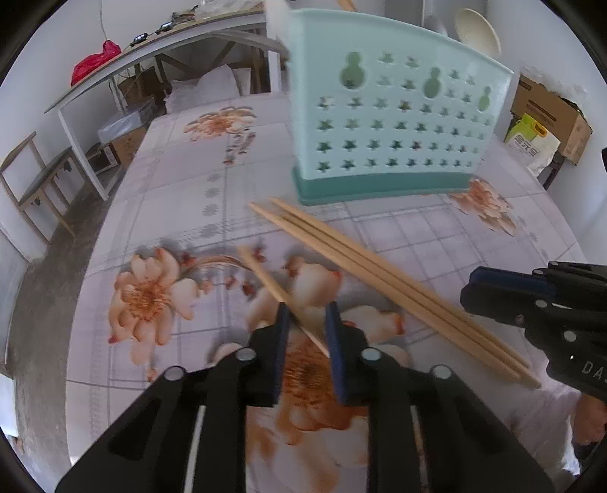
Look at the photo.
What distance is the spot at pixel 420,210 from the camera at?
~7.0 inches
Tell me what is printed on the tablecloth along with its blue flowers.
The flowers are orange or peach, not blue; there are also grid lines.
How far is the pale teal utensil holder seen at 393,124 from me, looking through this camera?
~5.2 inches
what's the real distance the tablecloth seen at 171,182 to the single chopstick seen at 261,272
~6.2 inches
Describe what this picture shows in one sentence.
Black gripper jaws reach over a table with a floral cloth, where several wooden chopsticks lie in front of a pale teal perforated basket.
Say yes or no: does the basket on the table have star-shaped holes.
Yes, it does.
